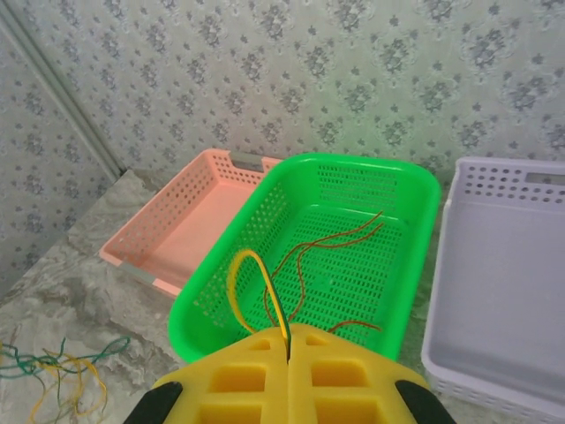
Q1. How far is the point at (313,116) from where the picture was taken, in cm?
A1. Around 61cm

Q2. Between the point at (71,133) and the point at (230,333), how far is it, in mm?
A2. Around 656mm

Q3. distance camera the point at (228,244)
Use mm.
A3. Around 486mm

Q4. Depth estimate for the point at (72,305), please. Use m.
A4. Around 0.60m

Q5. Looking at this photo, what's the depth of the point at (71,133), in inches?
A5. Around 32in

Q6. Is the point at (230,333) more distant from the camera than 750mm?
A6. Nope

